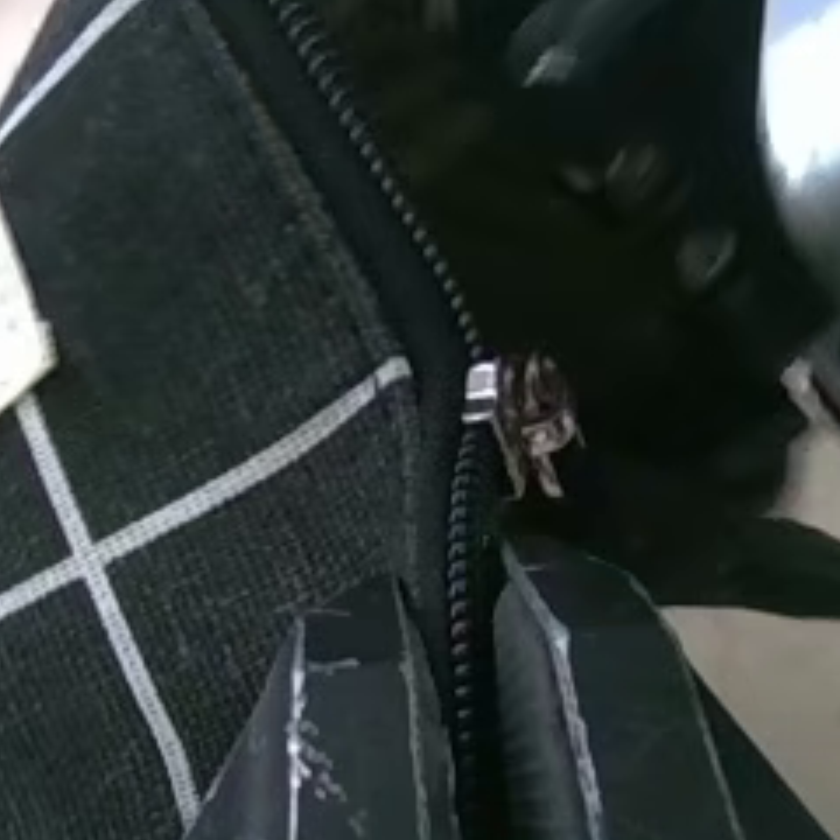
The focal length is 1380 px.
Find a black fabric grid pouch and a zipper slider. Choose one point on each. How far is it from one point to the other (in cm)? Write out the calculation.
Black fabric grid pouch: pixel (1, 666), depth ≈ 11.7 cm
Zipper slider: pixel (516, 393), depth ≈ 9.9 cm
Gap in the image plane ≈ 4.6 cm
Depth gap = 11.7 − 9.9 = 1.8 cm
Total distance = √(gap in the image plane² + depth gap²) = √(4.6² + 1.8²) = 4.9 cm
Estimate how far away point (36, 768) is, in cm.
11.1
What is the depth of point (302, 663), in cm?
7.5
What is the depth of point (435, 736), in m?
0.071
